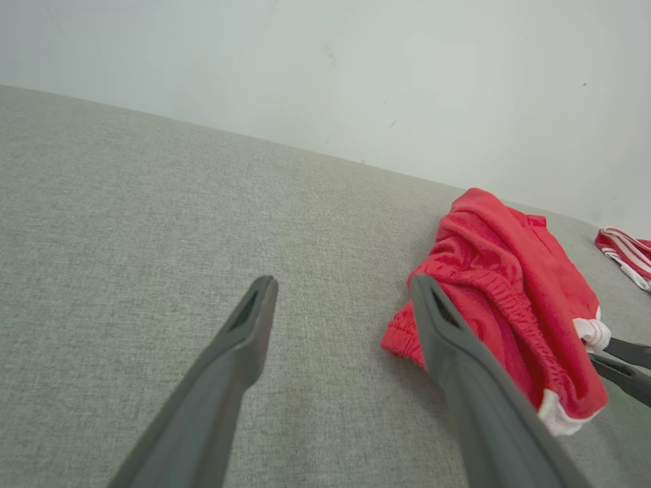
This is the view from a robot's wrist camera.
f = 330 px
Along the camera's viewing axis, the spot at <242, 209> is 24 cm out.
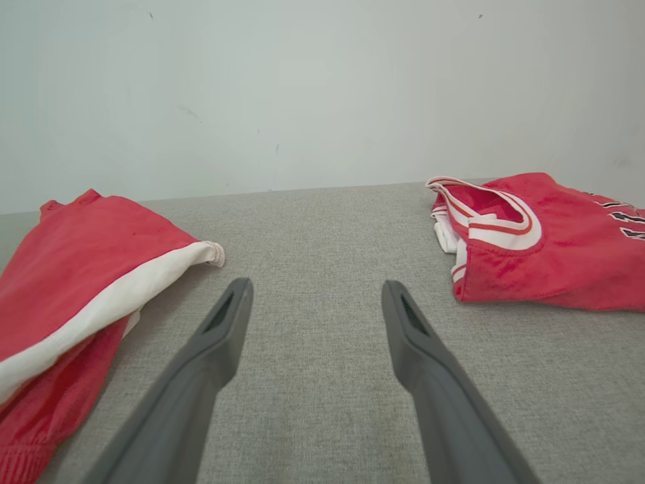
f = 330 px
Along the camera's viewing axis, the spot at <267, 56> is 55 cm out.
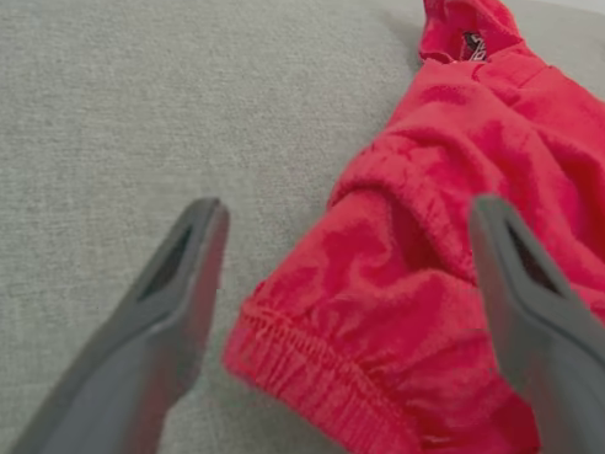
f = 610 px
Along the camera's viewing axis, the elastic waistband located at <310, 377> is 15 cm out.
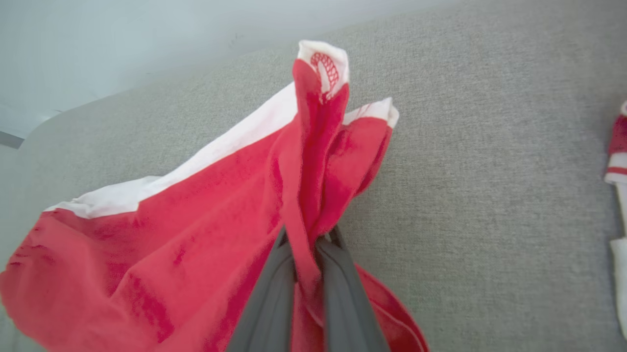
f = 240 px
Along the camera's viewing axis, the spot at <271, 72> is 25 cm out.
